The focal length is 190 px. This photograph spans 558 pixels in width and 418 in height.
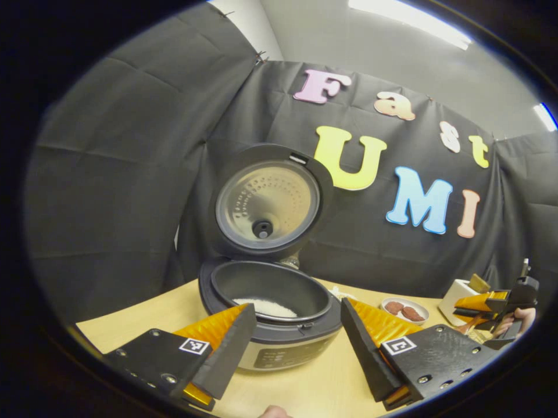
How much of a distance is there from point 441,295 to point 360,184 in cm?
102.0

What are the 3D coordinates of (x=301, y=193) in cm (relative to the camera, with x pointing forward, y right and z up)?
(39.1, 4.7, 3.7)

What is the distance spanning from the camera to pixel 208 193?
96.4cm

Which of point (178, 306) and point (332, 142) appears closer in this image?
point (178, 306)

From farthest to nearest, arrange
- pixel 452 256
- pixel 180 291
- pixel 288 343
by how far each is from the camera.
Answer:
pixel 452 256, pixel 180 291, pixel 288 343

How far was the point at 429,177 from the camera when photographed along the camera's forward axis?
765 millimetres

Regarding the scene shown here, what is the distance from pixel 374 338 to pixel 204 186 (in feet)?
3.394

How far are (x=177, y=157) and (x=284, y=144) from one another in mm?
553

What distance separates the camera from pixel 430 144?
29.81 inches

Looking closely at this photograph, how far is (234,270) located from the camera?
364mm

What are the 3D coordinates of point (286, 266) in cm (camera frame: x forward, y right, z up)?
(42.7, 1.7, -15.7)

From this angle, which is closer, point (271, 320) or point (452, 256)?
point (271, 320)

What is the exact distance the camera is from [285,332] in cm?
18.7

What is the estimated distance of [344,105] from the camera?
2.906ft

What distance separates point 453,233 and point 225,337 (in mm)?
1225

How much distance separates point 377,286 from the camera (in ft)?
2.720

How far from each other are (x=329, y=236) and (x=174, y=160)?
2.860 feet

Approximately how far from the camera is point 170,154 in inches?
28.89

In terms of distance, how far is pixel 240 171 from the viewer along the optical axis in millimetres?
317

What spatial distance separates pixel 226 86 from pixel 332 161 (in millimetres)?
861

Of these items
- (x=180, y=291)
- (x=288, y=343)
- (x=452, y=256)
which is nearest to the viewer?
(x=288, y=343)

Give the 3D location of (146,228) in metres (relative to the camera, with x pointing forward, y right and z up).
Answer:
(0.680, -0.600, -0.092)
